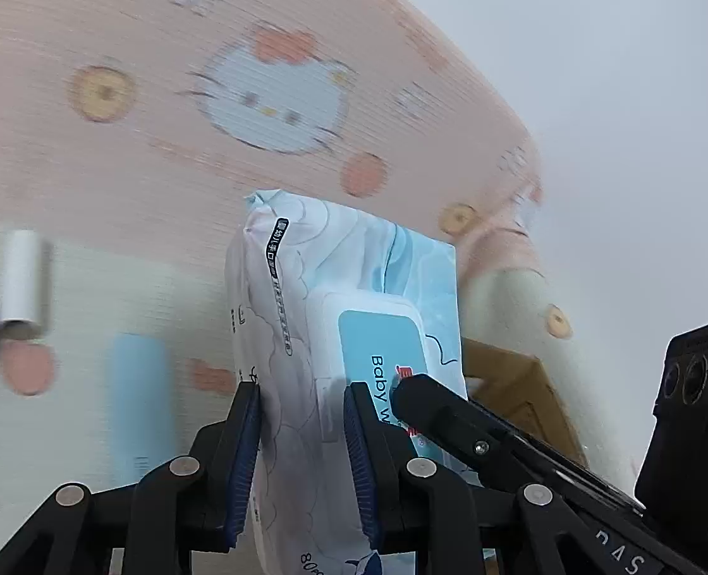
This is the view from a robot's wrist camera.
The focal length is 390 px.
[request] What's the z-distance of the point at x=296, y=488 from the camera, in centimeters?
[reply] 11.3 cm
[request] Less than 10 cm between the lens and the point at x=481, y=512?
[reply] yes
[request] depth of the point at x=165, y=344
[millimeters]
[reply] 367 mm
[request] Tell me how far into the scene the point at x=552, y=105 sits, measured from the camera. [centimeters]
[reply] 67.2 cm
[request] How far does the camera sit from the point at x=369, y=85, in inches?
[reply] 17.7 in
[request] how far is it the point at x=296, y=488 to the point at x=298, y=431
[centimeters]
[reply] 2.0 cm
